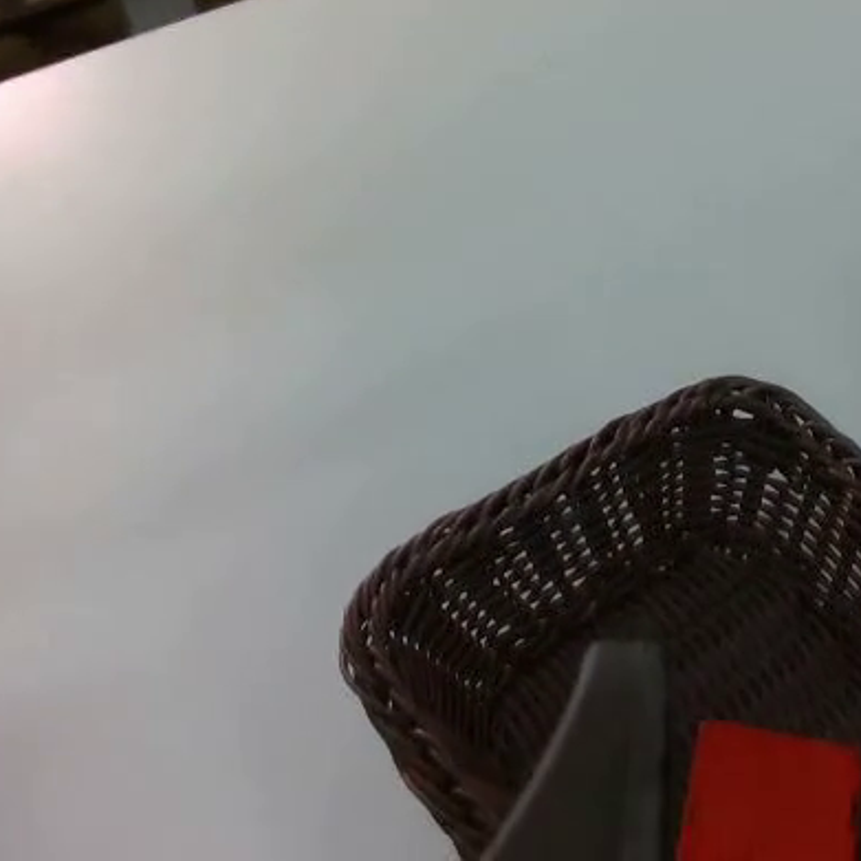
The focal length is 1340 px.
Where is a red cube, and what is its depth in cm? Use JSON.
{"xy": [774, 802], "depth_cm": 39.5}
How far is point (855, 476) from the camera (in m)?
0.481
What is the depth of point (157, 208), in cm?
68.2
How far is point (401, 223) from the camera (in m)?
0.671
